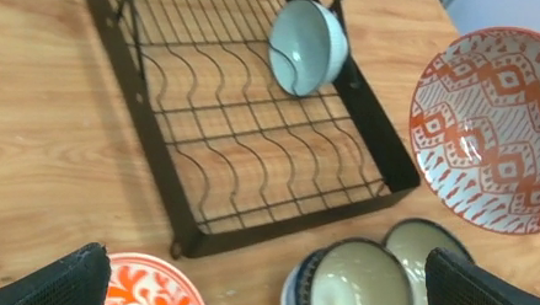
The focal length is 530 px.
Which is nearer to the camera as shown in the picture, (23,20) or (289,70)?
(23,20)

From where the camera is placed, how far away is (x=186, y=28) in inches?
25.94

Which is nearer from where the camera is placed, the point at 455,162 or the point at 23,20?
the point at 455,162

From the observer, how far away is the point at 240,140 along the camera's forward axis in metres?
0.587

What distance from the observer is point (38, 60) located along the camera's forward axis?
545 mm

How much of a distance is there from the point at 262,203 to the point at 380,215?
159 millimetres

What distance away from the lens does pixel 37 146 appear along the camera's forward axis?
0.492m

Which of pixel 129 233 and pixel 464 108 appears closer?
pixel 464 108

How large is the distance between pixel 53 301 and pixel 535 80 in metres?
0.281

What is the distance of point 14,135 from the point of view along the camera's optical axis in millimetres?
489

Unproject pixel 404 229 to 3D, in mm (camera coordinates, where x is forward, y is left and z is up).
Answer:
(551, -140, -81)

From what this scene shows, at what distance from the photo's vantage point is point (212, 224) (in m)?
0.520

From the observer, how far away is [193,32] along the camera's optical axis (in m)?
0.661

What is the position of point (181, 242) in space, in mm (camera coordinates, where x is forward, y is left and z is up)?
(462, 78, -80)

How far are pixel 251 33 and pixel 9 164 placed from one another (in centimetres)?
35.3

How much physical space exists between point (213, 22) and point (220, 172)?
0.735 feet

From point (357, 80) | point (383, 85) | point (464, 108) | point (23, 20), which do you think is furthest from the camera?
point (383, 85)

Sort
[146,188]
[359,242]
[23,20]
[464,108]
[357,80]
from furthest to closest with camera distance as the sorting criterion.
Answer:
[357,80], [23,20], [146,188], [359,242], [464,108]

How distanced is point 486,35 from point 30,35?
0.455 meters

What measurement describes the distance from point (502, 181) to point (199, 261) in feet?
0.942

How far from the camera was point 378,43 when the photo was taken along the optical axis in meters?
0.828

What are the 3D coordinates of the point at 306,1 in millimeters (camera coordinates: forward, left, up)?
(621, -42, 172)

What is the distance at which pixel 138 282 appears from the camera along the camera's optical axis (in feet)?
1.300
